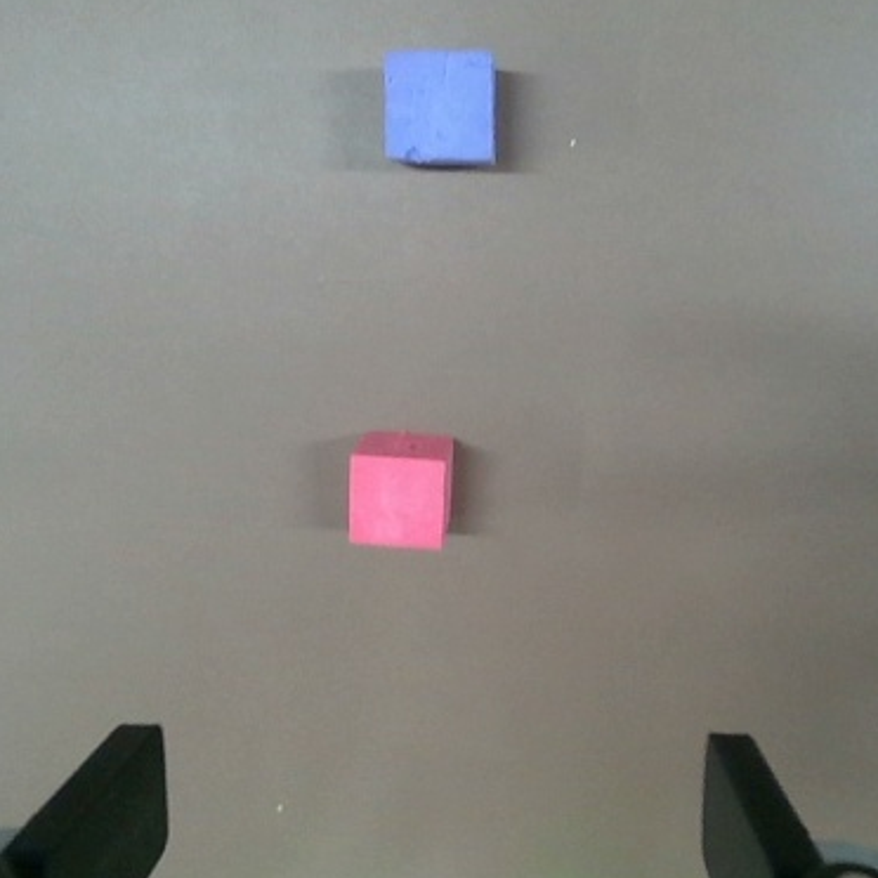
[INFO] L/R of the red-pink block w.r.t. gripper: Left
[INFO] the purple-blue cube separation from fingertips: 43.9 cm
[INFO] remaining end effector advance to the red-pink block: 40.9 cm
